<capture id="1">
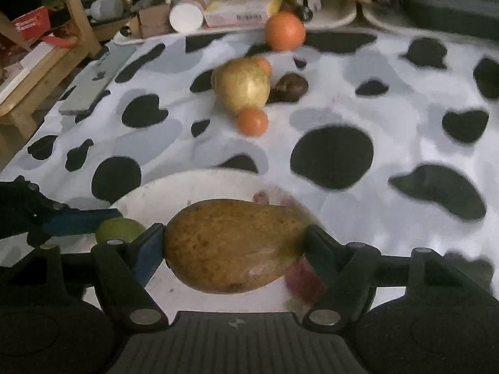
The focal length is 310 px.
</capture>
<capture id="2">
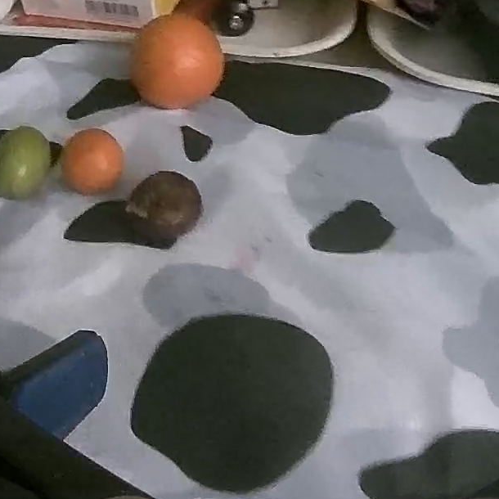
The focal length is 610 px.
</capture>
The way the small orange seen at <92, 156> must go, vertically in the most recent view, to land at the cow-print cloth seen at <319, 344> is down.
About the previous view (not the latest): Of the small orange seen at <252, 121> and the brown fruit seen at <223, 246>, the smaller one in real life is the small orange.
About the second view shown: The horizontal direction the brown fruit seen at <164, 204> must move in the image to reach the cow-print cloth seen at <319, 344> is right.
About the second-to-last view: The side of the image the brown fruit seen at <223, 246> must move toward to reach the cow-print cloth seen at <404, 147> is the right.
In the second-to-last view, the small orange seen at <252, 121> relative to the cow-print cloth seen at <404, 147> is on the left.
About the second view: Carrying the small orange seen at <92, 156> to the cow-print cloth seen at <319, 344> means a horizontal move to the right in the frame.
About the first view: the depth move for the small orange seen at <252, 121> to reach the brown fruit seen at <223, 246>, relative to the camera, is closer
